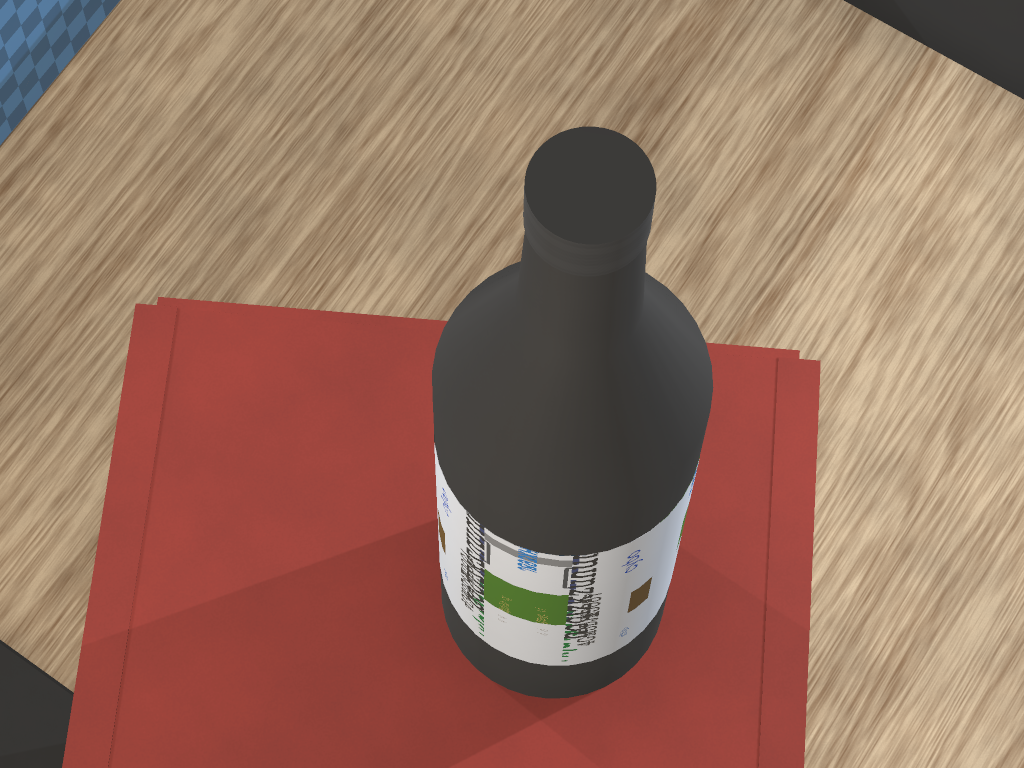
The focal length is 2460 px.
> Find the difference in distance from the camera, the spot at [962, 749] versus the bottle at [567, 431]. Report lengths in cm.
around 75.6 centimeters
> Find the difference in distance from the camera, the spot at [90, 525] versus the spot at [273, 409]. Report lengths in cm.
around 56.9 centimeters
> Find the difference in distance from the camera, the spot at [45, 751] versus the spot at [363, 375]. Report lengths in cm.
around 50.0 centimeters
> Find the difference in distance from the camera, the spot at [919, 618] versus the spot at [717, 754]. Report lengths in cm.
around 59.9 centimeters
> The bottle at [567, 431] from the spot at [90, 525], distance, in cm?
around 84.4 centimeters
